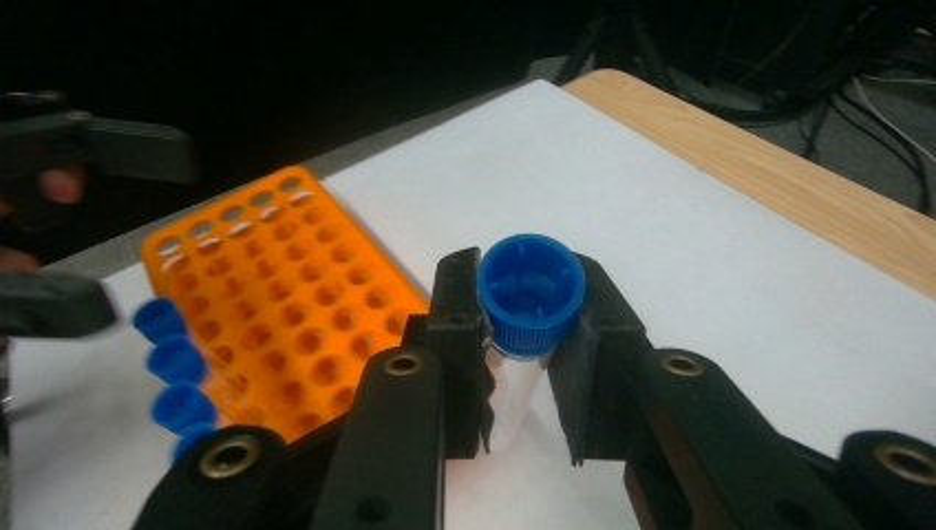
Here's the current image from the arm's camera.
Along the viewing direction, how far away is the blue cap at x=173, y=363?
roughly 17.2 centimetres
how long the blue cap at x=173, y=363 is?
roughly 2.1 centimetres
